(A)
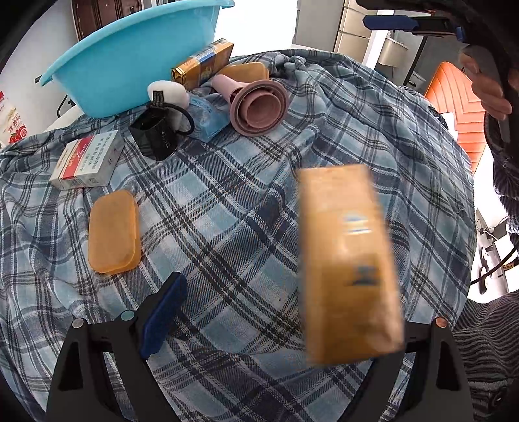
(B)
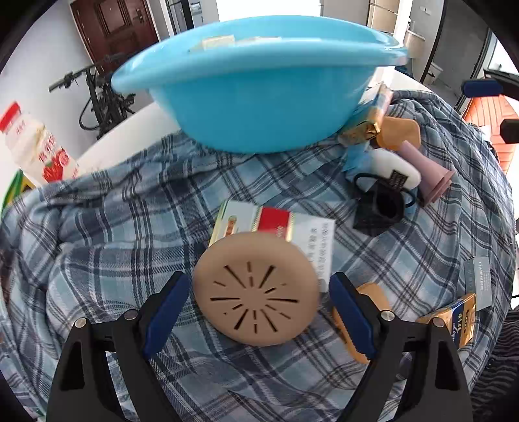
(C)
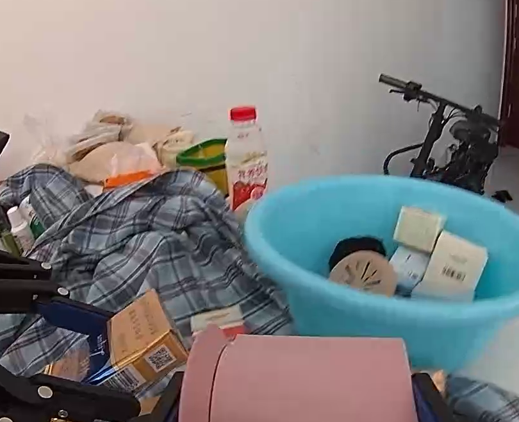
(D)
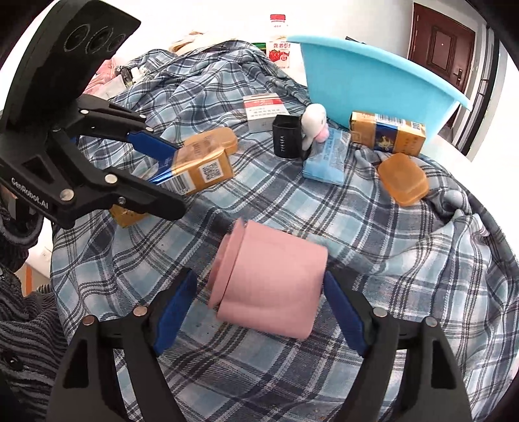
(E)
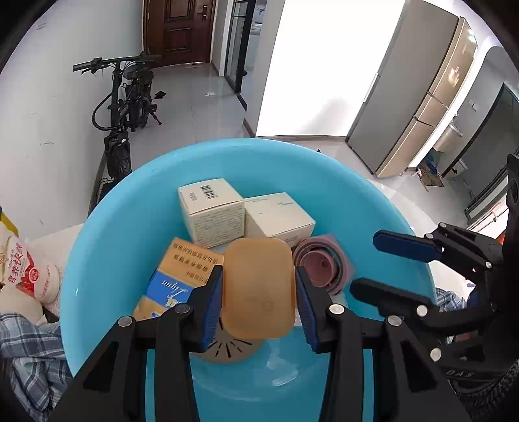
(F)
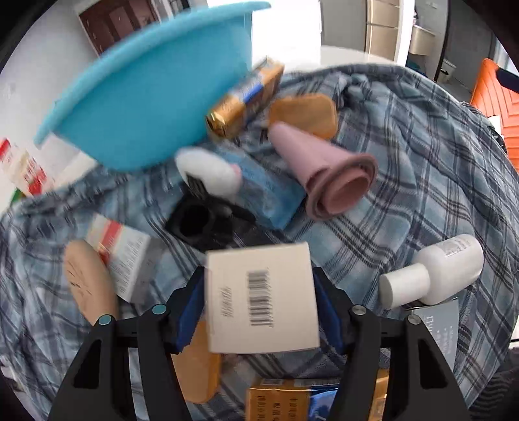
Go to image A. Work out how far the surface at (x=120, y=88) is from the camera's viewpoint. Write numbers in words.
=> Fifteen centimetres
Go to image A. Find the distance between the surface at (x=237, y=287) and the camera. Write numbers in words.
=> Twelve centimetres
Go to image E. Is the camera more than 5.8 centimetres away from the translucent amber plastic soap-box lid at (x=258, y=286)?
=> Yes
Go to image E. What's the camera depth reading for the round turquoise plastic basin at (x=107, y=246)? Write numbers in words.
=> Twelve centimetres
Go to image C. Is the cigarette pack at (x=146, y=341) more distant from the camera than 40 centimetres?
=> No
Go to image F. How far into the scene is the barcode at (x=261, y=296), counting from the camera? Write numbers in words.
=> Eight centimetres
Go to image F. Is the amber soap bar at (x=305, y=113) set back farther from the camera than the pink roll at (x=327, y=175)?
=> Yes
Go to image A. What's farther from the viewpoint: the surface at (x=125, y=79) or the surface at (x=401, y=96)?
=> The surface at (x=401, y=96)
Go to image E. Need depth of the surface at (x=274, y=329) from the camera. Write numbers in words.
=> Ten centimetres
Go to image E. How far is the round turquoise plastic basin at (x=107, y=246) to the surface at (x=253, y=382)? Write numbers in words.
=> Nineteen centimetres
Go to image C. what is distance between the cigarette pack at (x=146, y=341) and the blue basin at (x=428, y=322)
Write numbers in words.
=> Seventeen centimetres
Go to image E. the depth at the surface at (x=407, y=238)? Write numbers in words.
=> Twelve centimetres
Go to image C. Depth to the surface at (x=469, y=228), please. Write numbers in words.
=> Forty-three centimetres
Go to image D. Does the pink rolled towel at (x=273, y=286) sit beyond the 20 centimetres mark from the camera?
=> No
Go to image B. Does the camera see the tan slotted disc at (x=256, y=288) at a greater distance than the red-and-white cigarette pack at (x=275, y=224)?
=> No
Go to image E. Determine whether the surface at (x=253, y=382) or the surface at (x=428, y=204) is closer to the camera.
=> The surface at (x=253, y=382)
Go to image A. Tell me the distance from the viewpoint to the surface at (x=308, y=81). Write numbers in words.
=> Nineteen centimetres
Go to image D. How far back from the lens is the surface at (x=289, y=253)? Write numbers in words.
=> Eleven centimetres
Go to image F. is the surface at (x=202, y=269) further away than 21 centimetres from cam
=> No
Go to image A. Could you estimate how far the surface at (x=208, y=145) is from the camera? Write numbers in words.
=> Seventeen centimetres
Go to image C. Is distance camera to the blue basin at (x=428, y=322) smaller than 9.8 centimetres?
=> No
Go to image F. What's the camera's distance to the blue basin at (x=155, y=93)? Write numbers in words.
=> Ten centimetres
